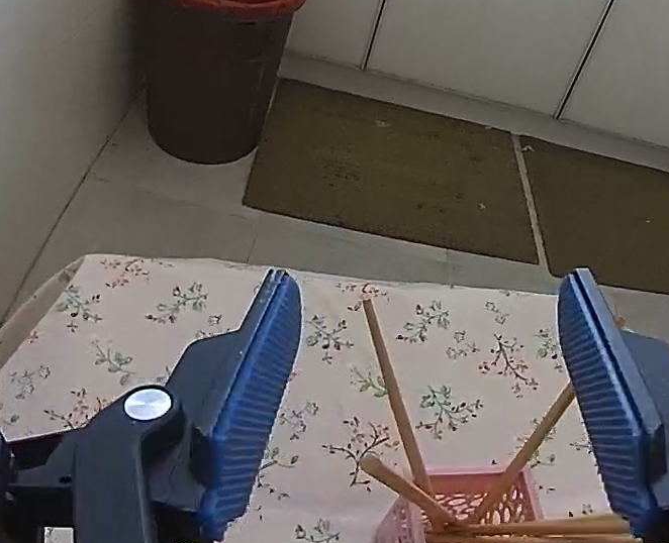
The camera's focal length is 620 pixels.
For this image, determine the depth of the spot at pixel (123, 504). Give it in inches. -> 2.9
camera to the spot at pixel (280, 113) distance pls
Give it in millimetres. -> 1150
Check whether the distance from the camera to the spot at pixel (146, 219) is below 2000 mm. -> yes
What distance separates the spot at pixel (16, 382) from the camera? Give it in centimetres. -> 42.3
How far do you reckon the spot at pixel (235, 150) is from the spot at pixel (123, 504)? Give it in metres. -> 0.994
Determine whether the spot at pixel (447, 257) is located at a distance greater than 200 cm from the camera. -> no
